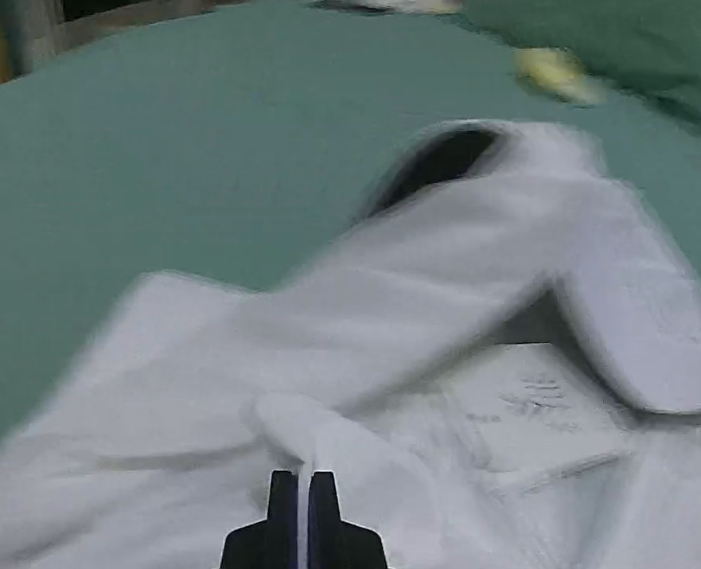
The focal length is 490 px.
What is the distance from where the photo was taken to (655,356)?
23.6cm

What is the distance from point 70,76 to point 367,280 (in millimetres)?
662

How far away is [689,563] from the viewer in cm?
16.1

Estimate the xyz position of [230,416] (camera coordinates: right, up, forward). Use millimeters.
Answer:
(-46, -50, 178)

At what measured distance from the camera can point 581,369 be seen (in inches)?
9.05

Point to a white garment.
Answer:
(461, 345)

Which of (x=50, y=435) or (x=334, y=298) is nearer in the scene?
(x=50, y=435)

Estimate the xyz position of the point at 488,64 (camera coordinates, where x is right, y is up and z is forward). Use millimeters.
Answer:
(231, 368, 731)

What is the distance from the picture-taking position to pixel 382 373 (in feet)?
0.65

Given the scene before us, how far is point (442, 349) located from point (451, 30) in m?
0.93

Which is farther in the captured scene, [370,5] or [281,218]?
[370,5]

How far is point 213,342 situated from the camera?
20.2 centimetres

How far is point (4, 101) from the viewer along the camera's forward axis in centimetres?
55.5

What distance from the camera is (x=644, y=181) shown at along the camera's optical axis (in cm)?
48.3

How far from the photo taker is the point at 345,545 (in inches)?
3.27

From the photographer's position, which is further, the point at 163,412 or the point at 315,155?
the point at 315,155

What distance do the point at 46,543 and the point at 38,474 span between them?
0.091ft

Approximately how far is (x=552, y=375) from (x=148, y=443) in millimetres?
186
